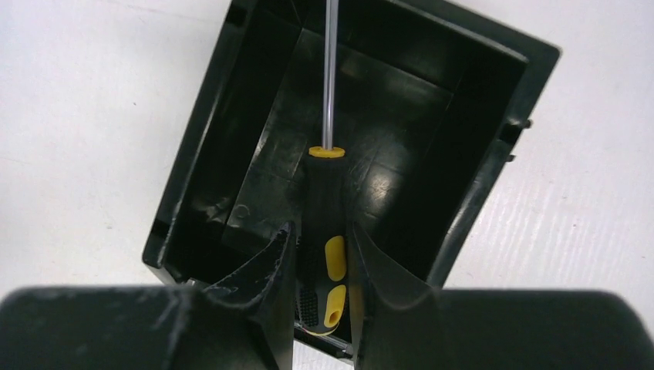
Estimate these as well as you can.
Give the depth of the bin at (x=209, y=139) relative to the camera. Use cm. 13.8 cm
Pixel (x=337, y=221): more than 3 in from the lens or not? yes
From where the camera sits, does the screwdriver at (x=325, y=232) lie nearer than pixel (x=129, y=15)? yes
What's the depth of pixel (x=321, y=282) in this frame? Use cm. 13.6 cm
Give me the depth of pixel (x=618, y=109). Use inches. 7.8 in
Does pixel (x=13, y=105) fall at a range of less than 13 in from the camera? yes
